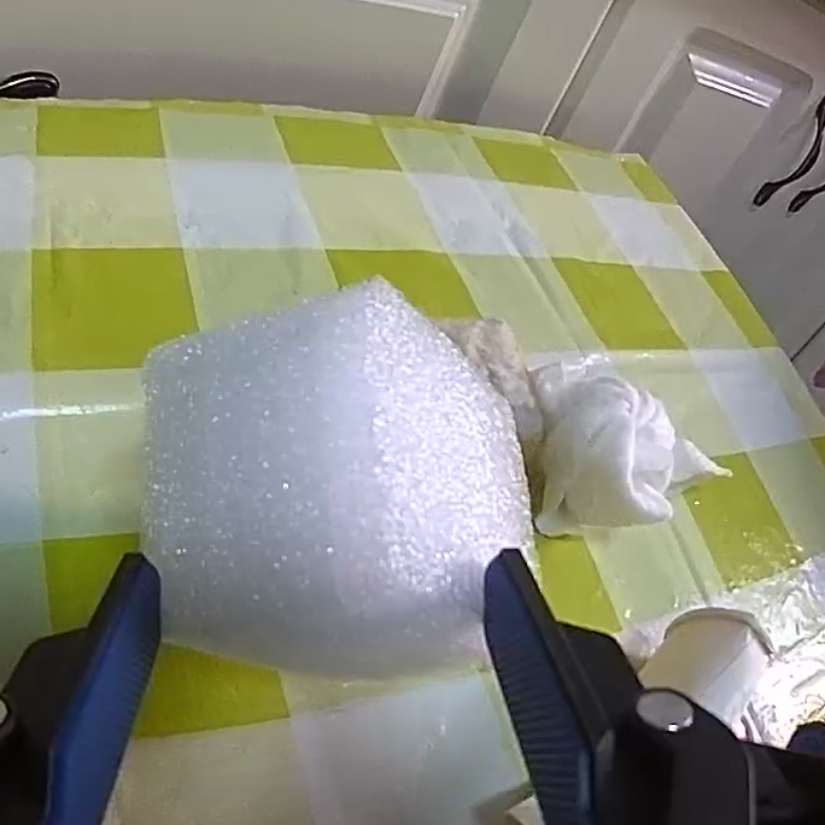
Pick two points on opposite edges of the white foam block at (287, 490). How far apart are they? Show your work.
Real size ≈ 6.7 cm
Endpoints: (143, 509), (521, 461)
Size in pixels = √((521 − 143)² + (509 − 461)²) = 381 px
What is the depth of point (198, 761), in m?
0.17
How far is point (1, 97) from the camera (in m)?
0.32
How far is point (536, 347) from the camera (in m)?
0.29
